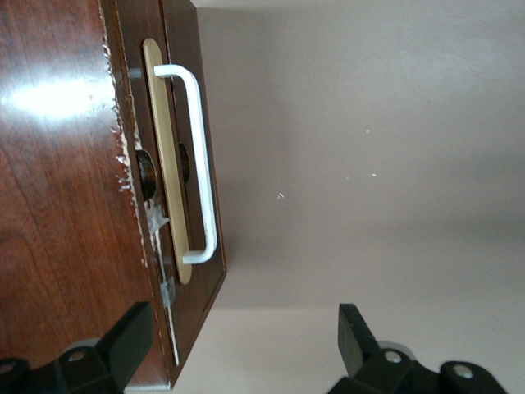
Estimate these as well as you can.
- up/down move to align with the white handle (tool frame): up: 0.15 metres
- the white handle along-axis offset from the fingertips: 0.09 metres
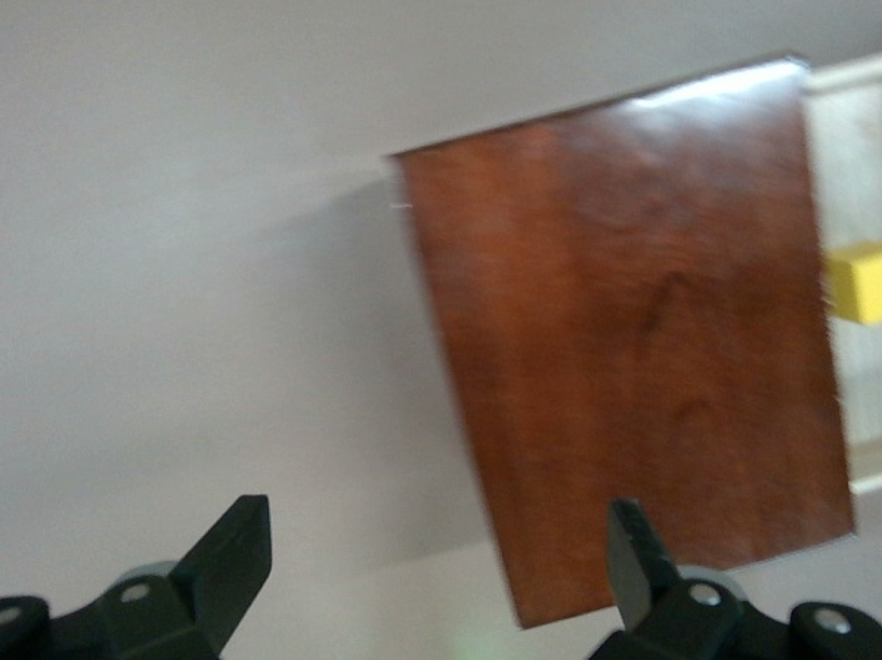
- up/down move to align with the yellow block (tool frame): up: 0.07 metres
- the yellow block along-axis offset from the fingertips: 0.27 metres
